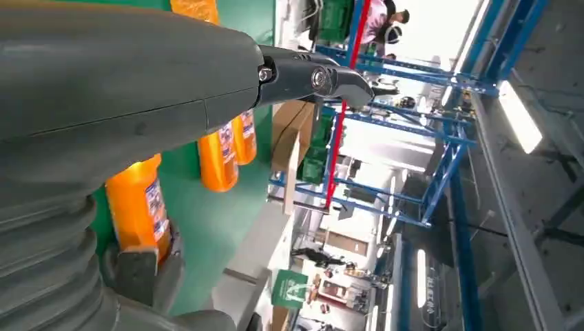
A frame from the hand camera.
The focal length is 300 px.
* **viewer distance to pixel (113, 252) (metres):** 0.436
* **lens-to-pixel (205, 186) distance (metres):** 0.662
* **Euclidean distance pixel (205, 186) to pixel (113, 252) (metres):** 0.251
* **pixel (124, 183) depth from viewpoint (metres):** 0.370
